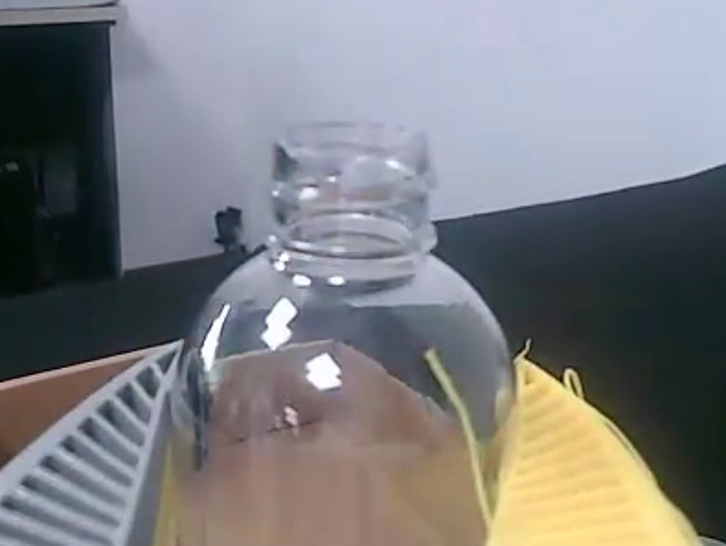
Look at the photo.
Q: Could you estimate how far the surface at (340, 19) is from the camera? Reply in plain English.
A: The distance from the camera to the surface at (340, 19) is 1234 millimetres.
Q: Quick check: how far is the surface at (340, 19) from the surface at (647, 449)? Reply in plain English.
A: The surface at (647, 449) lies at a distance from the surface at (340, 19) of about 975 millimetres.
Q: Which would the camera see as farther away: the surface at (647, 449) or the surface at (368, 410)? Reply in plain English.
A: Between the surface at (647, 449) and the surface at (368, 410), the object deeper in the scene is the surface at (647, 449).
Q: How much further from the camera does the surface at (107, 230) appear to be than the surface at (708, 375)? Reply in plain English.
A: The camera's distance to the surface at (107, 230) is greater than its distance to the surface at (708, 375) by 1249 millimetres.
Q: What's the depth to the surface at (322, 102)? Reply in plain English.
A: In this image, the depth of the surface at (322, 102) is roughly 1339 millimetres.
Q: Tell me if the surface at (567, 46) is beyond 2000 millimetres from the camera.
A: no
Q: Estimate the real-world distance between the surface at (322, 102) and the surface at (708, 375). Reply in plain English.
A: The vector from the surface at (322, 102) to the surface at (708, 375) has a length of 982 millimetres.
